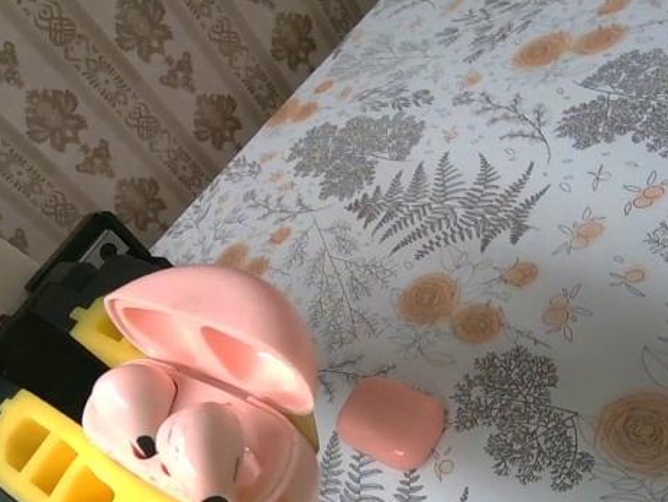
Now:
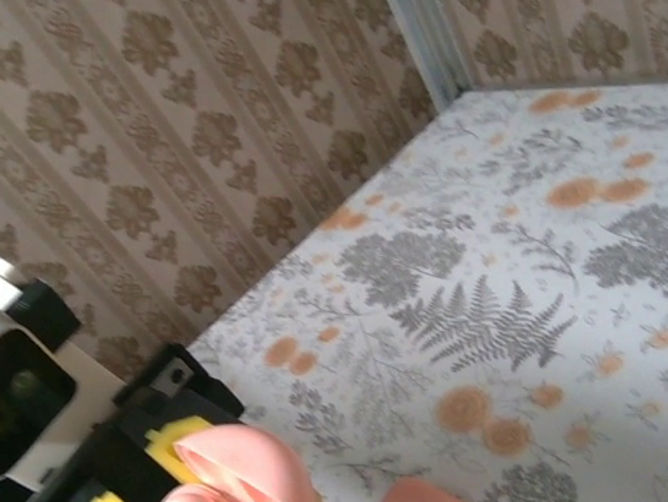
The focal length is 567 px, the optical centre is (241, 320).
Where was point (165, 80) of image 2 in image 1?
out of view
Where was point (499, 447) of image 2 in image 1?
[470, 335]
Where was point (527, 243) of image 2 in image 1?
[492, 112]
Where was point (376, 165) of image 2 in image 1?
[325, 51]
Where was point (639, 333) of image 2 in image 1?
[621, 194]
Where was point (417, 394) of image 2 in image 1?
[378, 288]
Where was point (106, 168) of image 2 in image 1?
[18, 69]
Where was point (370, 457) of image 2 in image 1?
[331, 361]
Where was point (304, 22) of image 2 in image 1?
out of view
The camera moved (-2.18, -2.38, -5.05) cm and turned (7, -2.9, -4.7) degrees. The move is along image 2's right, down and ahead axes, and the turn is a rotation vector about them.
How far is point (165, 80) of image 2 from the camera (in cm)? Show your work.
Match in image 1: out of view, so can't triangulate
Estimated depth ≈ 67.0 cm
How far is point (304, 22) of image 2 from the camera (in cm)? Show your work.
Match in image 1: out of view, so can't triangulate
Estimated depth ≈ 71.3 cm
